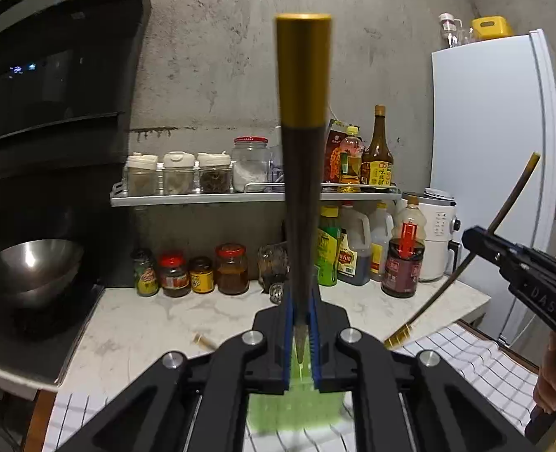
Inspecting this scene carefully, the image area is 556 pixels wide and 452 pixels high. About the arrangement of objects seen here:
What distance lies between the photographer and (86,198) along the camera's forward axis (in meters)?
0.552

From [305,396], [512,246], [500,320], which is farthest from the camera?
[500,320]

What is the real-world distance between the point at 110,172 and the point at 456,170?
1.123 metres

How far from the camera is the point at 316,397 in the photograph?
0.268 meters

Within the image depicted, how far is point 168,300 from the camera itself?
63.2cm

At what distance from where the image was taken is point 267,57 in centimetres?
62.7

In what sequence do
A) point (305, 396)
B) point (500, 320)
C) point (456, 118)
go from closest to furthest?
point (305, 396)
point (500, 320)
point (456, 118)

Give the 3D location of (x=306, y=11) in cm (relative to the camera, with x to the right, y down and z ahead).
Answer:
(7.7, -70.0, 60.7)

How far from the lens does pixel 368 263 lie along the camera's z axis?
29.81 inches

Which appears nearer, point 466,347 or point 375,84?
point 466,347

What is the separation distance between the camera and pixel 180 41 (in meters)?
0.541

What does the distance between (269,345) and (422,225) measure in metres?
0.696

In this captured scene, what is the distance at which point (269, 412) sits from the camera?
271 millimetres

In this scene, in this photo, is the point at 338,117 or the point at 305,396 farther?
the point at 338,117

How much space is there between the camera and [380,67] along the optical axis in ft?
2.389

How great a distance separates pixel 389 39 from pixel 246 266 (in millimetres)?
962

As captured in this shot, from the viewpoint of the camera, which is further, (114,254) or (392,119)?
(392,119)

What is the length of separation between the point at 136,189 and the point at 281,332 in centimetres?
56.6

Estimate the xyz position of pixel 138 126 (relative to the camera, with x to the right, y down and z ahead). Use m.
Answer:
(-0.382, -0.267, 0.579)

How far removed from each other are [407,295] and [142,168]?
2.578 ft

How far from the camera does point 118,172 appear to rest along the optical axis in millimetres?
564

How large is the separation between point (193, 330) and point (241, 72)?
67.9 cm

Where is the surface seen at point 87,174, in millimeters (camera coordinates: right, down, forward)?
(-517, -137, 533)
